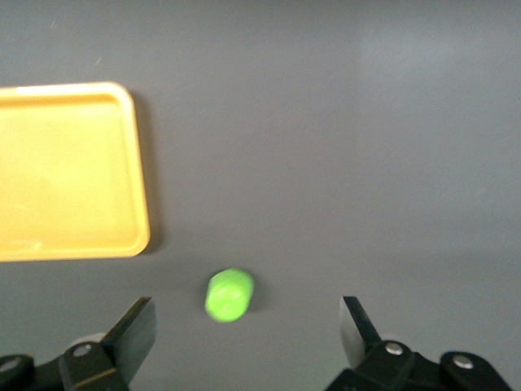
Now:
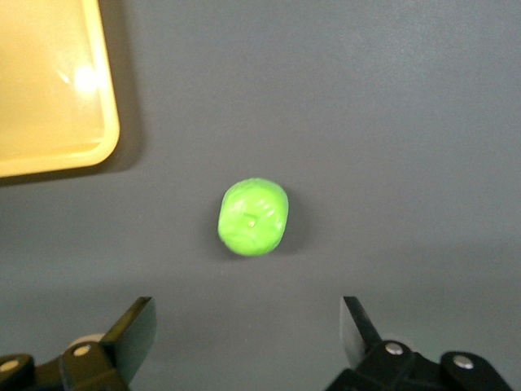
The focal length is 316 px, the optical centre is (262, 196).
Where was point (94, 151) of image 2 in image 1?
[130, 248]
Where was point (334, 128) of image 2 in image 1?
[284, 240]
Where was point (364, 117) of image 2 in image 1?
[304, 235]
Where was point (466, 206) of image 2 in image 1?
[366, 294]
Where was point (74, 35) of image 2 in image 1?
[120, 171]
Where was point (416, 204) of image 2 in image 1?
[334, 290]
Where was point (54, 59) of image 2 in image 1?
[106, 185]
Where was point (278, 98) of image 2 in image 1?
[249, 220]
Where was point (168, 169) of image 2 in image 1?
[176, 257]
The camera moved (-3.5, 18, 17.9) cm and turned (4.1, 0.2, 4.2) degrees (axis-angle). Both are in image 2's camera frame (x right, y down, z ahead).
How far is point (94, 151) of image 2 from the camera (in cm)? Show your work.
Same point in image 1: (130, 248)
Lens distortion: small
Without the rotation = (130, 248) rotated by (-4.1, -0.2, -4.2) degrees = (132, 281)
Disparity in y = 281 − 151 = 130 px
Pixels from centre = 281 − 196 = 85 px
Depth = (focal length × move down − pixels from centre × move ahead) / disparity = (316 × 18 − 85 × 17.9) / 130 = (5688 − 1521.5) / 130 = 4166.5 / 130 = 32.0 cm
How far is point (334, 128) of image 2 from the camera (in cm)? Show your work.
Same point in image 1: (284, 240)
Lens distortion: small
Without the rotation = (284, 240) rotated by (-4.1, -0.2, -4.2) degrees = (287, 262)
Disparity in y = 262 − 128 = 134 px
Pixels from centre = 262 − 196 = 66 px
Depth = (focal length × move down − pixels from centre × move ahead) / disparity = (316 × 18 − 66 × 17.9) / 134 = (5688 − 1181.4) / 134 = 4506.6 / 134 = 33.6 cm
